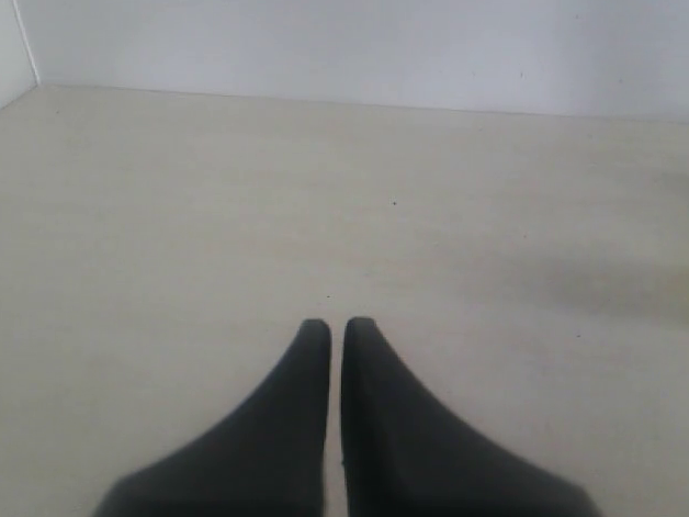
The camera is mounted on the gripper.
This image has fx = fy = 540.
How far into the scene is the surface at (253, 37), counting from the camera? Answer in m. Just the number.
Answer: 0.633
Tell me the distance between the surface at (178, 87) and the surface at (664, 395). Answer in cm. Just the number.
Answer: 61.6
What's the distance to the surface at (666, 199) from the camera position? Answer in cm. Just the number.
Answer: 50.6
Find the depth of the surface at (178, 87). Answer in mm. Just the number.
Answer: 685
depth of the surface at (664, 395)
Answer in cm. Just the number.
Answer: 32.8
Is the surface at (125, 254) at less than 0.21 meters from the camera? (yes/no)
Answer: No.
